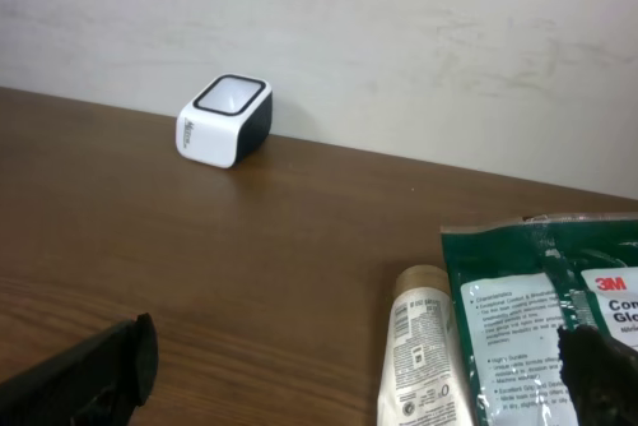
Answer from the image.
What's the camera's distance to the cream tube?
Roughly 9.5 inches.
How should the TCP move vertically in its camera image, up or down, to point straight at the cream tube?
Down, in the image.
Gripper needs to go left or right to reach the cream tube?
Going by the photo, right.
